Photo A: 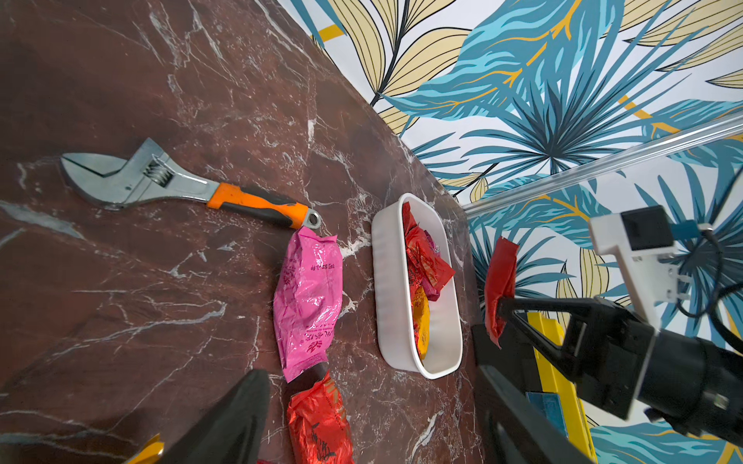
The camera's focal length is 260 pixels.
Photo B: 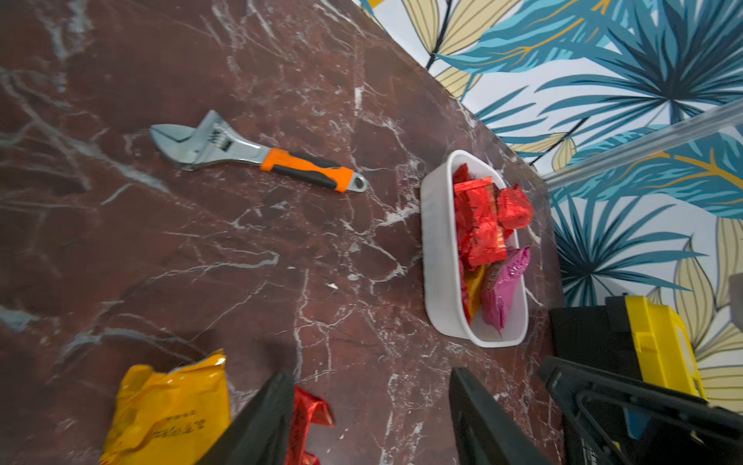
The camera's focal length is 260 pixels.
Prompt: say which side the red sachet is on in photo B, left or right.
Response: Right

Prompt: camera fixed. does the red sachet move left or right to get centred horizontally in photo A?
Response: Left

